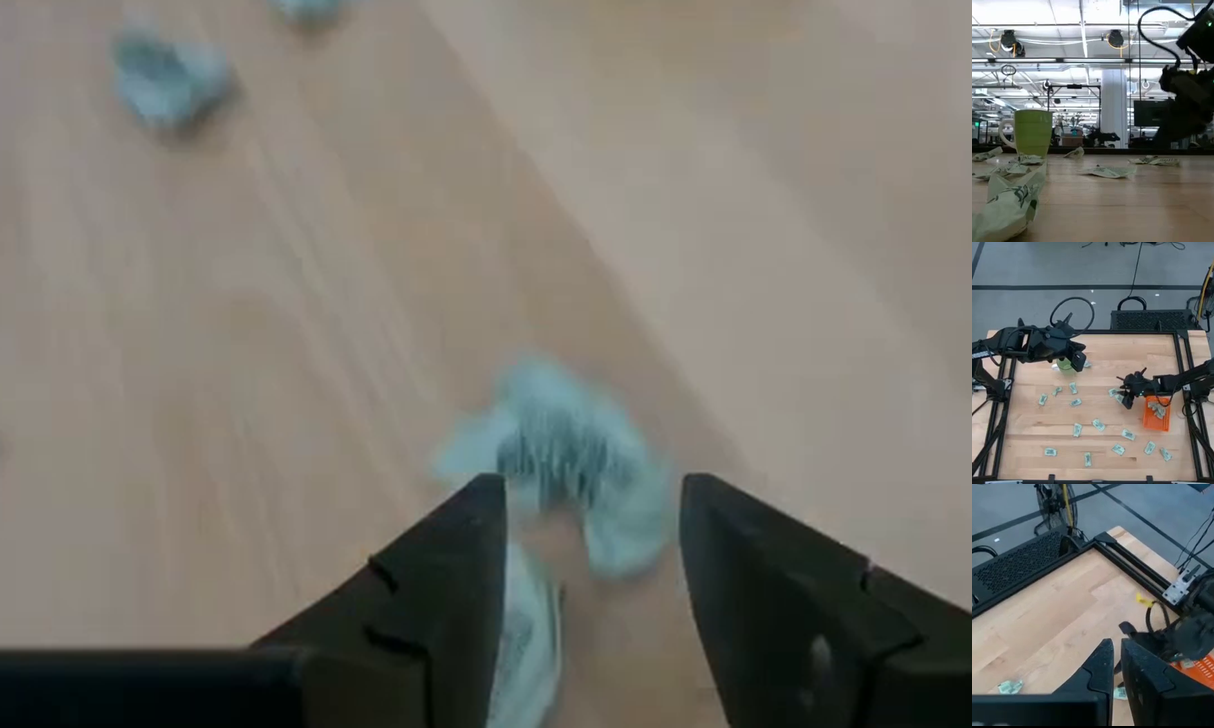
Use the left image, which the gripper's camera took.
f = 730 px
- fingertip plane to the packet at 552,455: 44 mm
